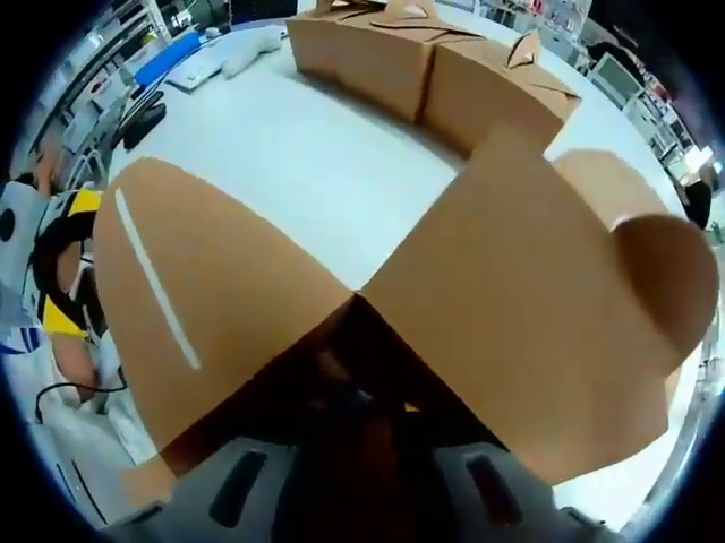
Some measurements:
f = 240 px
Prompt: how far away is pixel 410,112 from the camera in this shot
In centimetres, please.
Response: 16.5 centimetres

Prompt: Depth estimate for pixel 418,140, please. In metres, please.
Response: 0.170 metres

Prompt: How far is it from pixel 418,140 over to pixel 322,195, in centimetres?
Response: 9.2 centimetres

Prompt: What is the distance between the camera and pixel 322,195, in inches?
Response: 6.2 inches

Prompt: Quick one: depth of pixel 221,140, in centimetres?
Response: 18.2 centimetres

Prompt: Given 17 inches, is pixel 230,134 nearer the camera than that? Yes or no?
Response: yes

